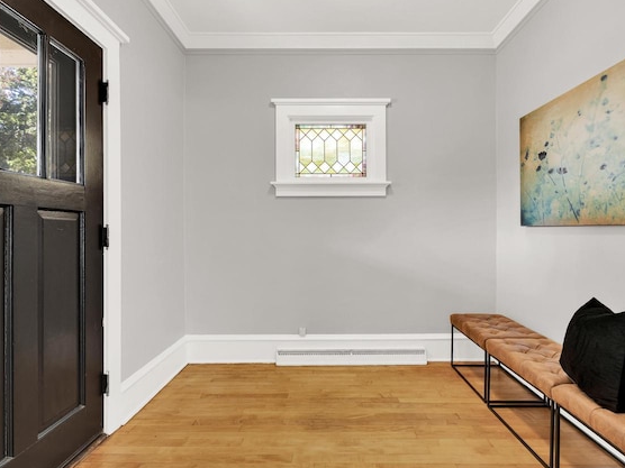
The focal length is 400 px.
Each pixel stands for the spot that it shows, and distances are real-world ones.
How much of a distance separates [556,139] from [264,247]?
2.28 m

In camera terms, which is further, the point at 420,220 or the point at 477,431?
the point at 420,220

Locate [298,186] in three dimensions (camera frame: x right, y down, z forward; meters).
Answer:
(-0.12, -0.40, 3.35)

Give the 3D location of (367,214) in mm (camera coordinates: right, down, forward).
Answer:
(471, -164, 3382)

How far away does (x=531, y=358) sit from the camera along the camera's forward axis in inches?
80.7

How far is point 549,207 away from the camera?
8.15 ft

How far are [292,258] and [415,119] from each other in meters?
1.59

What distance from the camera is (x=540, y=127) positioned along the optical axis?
2.60 meters

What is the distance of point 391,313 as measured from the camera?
134 inches

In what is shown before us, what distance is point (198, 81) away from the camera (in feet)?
11.2

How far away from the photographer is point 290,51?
336 centimetres

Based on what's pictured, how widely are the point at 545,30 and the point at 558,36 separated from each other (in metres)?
0.18

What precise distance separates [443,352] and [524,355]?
1288 mm

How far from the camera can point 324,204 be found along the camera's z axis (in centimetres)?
339

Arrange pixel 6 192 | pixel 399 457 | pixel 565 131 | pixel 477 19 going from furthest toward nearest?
pixel 477 19 > pixel 565 131 > pixel 399 457 > pixel 6 192

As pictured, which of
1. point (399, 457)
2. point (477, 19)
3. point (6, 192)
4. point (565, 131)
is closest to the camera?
point (6, 192)

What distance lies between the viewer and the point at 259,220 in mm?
3411

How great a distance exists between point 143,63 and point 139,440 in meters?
2.30

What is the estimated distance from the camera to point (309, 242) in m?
3.40

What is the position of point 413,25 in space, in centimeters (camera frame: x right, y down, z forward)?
(81, -168, 315)

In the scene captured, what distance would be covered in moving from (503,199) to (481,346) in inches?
52.0

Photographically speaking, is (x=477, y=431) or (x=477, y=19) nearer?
(x=477, y=431)
